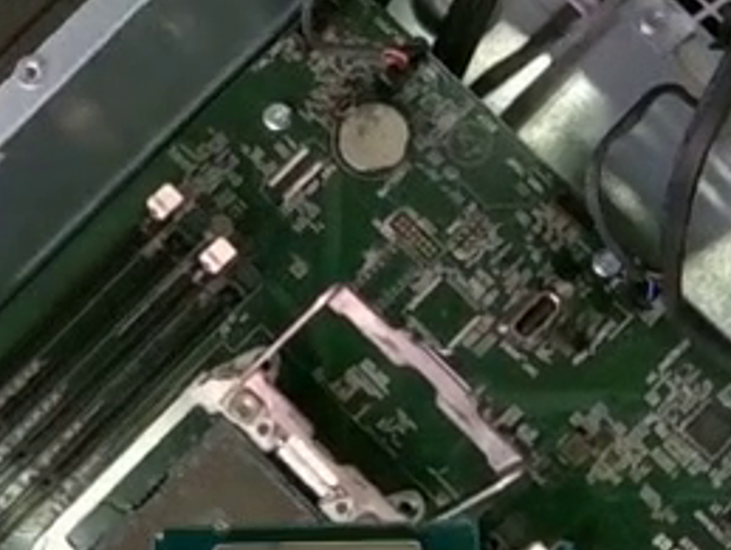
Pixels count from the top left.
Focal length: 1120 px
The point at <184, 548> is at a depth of 15 cm.
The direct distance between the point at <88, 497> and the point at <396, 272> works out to 11 cm.
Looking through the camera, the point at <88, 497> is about 31 cm away.
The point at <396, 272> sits 32 cm from the camera.
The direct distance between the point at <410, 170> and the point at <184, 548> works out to 19 cm.
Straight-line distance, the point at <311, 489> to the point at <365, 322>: 5 cm.
